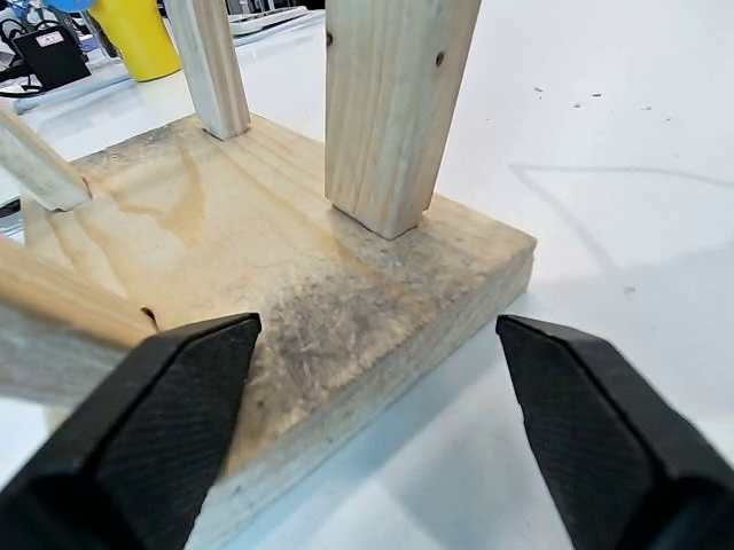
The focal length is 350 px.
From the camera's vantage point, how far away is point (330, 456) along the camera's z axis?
0.103 metres

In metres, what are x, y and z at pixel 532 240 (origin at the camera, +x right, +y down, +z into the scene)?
(0.054, -0.020, 0.119)

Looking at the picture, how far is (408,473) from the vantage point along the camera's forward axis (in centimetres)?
9.6

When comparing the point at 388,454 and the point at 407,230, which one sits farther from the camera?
the point at 407,230

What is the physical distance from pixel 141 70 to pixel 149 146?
389 mm

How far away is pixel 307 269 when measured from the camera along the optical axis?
127 millimetres

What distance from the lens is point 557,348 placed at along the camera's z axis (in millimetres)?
70

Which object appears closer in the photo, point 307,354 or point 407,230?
point 307,354

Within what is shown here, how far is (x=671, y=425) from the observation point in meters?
0.053

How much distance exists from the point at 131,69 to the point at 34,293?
0.595 metres

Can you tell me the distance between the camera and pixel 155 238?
146 mm

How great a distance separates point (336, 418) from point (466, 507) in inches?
1.59

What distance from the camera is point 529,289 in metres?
0.135

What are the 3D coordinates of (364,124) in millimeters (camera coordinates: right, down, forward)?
(-3, -60, 120)

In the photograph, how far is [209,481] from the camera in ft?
0.240

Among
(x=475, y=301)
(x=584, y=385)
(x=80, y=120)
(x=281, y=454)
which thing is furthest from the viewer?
(x=80, y=120)

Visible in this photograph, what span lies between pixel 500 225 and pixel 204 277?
4.17 inches
